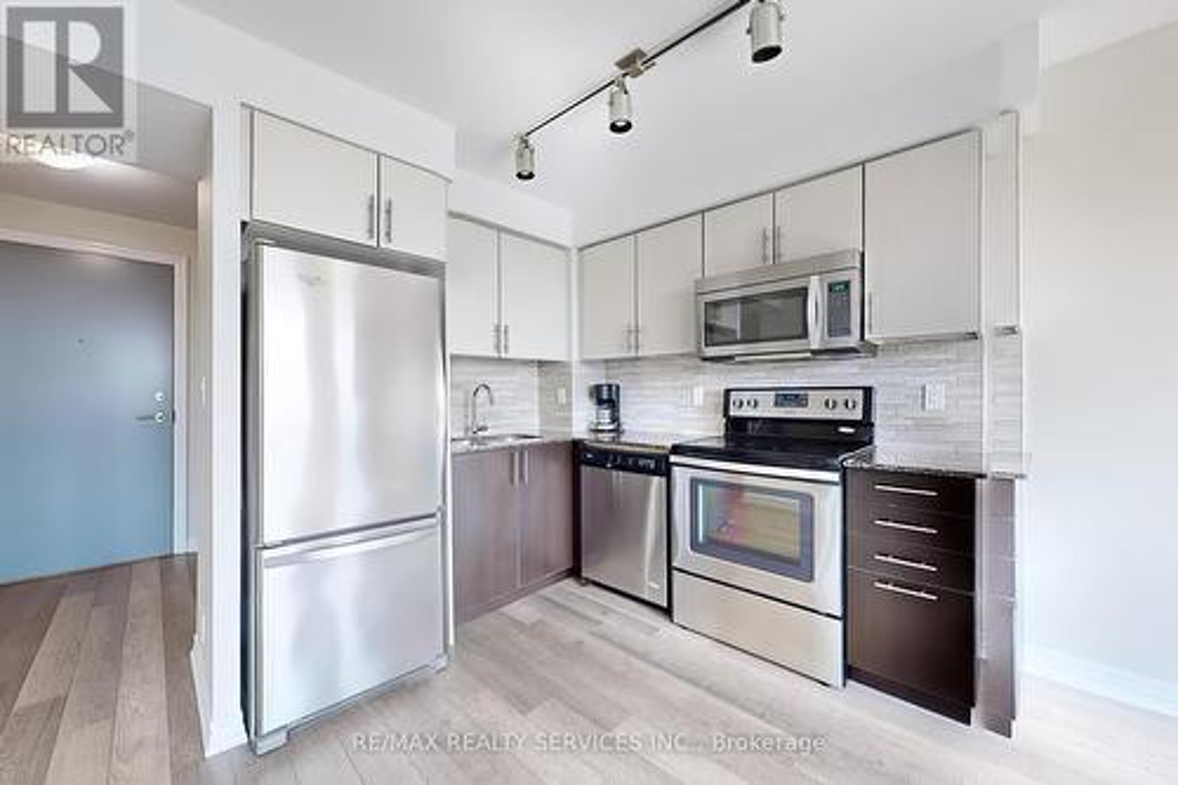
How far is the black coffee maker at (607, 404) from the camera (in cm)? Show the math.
Endpoints: (604, 382), (605, 433)
Physical span ~ 36.0 cm
Span in pixels = sqrt((605 - 604)**2 + (433 - 382)**2) = 51 px
Focal length ~ 490 px
Depth = focal length * physical span / span in pixels = 490 * 36.0 / 51 = 345.9 cm
